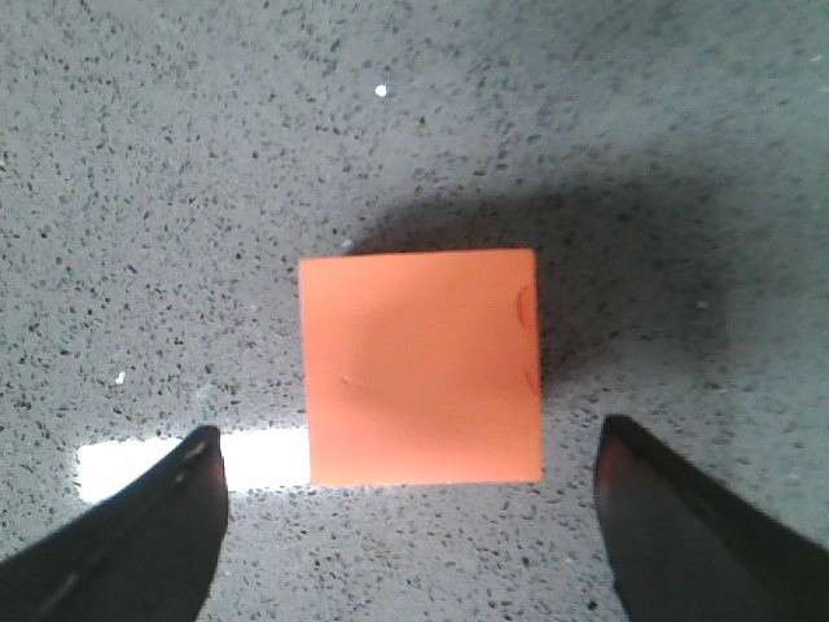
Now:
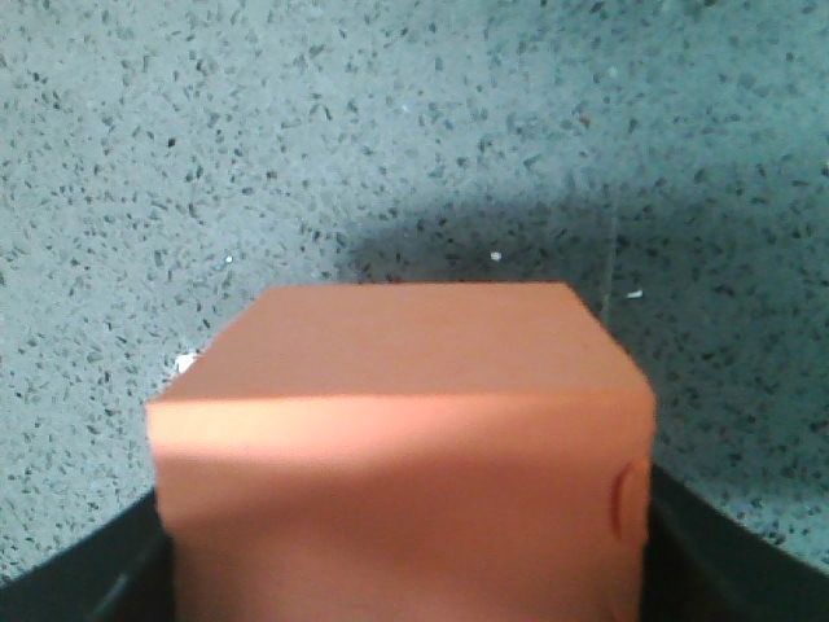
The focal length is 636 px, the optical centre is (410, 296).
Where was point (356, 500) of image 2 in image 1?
moved
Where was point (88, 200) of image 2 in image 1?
out of view
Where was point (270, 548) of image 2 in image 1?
moved
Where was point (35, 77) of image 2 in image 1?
out of view
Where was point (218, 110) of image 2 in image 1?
out of view
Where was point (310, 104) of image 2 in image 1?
out of view
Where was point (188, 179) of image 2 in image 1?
out of view
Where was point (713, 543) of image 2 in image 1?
on the gripper
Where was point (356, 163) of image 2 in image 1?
out of view
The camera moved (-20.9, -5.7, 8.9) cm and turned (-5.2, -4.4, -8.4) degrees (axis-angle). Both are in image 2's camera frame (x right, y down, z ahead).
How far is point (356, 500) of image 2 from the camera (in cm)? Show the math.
Match in image 1: it moved, so can't triangulate
Estimated depth ≈ 7.5 cm
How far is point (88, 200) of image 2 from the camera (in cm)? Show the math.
Match in image 1: out of view, so can't triangulate
Estimated depth ≈ 16.4 cm
